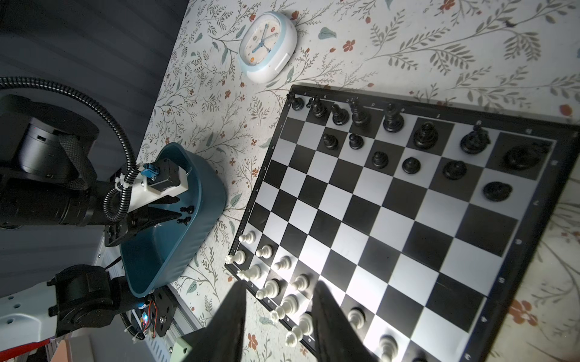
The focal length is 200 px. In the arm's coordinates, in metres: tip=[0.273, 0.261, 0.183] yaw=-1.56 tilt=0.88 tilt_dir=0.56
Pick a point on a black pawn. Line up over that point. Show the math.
Black pawn: at (498, 190)
Spot straight below the gripper: (353, 257)
Error right in the image ≈ 0.121 m
Error up in the image ≈ 0.056 m
Image right, in the arm's axes = (cos(yaw), sin(yaw)) = (cos(-1.56), sin(-1.56)) = (0.011, -1.000)
Image up, in the arm's axes = (-sin(yaw), cos(yaw)) = (1.000, 0.011)
Move = error right × image right + error up × image up = 0.121 × (0.011, -1.000) + 0.056 × (1.000, 0.011) = (0.057, -0.120) m
New position = tip + move = (0.273, 0.261) + (0.057, -0.120) = (0.330, 0.141) m
Length of the move = √(0.057² + (-0.120)²) = 0.133 m
Lined up already (within 0.02 m)? 0.133 ≥ 0.02, so no
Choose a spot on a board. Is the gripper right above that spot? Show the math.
Board: at (420, 253)
Spot straight below the gripper: (353, 257)
Error right in the image ≈ 0.062 m
Error up in the image ≈ 0.007 m
Image right, in the arm's axes = (cos(yaw), sin(yaw)) = (cos(-1.56), sin(-1.56)) = (0.011, -1.000)
Image up, in the arm's axes = (-sin(yaw), cos(yaw)) = (1.000, 0.011)
Move = error right × image right + error up × image up = 0.062 × (0.011, -1.000) + 0.007 × (1.000, 0.011) = (0.008, -0.062) m
New position = tip + move = (0.273, 0.261) + (0.008, -0.062) = (0.281, 0.199) m
Length of the move = √(0.008² + (-0.062)²) = 0.063 m
Lined up (within 0.02 m)? 0.063 ≥ 0.02, so no
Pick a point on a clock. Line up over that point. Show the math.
Clock: at (269, 40)
Spot straight below the gripper: (353, 257)
Error right in the image ≈ -0.100 m
Error up in the image ≈ 0.307 m
Image right, in the arm's axes = (cos(yaw), sin(yaw)) = (cos(-1.56), sin(-1.56)) = (0.011, -1.000)
Image up, in the arm's axes = (-sin(yaw), cos(yaw)) = (1.000, 0.011)
Move = error right × image right + error up × image up = -0.100 × (0.011, -1.000) + 0.307 × (1.000, 0.011) = (0.306, 0.103) m
New position = tip + move = (0.273, 0.261) + (0.306, 0.103) = (0.579, 0.364) m
Length of the move = √(0.306² + 0.103²) = 0.323 m
Lined up already (within 0.02 m)? 0.323 ≥ 0.02, so no
